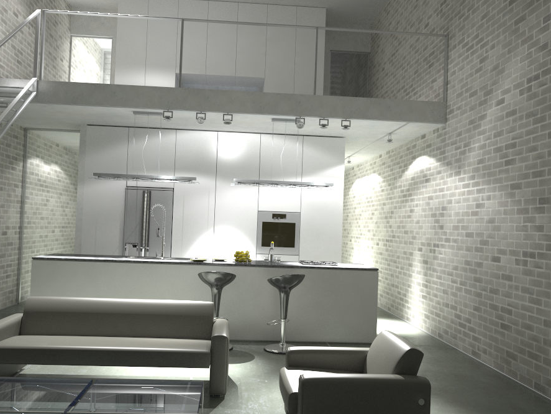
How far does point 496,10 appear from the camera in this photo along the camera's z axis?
251 inches

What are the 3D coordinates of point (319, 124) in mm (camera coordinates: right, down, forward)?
(606, -1133, 7603)

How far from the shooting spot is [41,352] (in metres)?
4.48

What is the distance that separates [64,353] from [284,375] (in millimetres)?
1883

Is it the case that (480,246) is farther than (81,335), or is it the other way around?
(480,246)

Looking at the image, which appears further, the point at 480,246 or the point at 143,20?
the point at 143,20

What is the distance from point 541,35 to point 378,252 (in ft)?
19.9

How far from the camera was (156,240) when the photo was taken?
8.78 metres

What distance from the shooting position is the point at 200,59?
11098 mm

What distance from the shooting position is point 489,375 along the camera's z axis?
5825 mm

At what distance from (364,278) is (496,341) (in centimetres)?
176

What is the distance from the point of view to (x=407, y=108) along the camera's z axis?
769 cm

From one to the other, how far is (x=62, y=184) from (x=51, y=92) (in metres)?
2.45

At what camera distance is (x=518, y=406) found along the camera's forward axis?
15.7 feet

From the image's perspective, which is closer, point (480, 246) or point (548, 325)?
point (548, 325)

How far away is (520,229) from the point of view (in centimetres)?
567

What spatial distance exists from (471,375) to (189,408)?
3.44m

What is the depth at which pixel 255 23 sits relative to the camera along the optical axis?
755 cm

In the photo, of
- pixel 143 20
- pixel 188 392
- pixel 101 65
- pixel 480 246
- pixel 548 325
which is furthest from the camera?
pixel 101 65

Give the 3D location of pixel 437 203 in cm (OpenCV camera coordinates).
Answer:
(232, -5, 795)

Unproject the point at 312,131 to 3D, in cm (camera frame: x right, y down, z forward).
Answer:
(58, -119, 874)

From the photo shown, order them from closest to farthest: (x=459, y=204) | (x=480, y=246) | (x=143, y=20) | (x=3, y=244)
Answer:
(x=480, y=246)
(x=459, y=204)
(x=3, y=244)
(x=143, y=20)

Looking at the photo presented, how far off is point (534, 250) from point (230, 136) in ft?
16.7
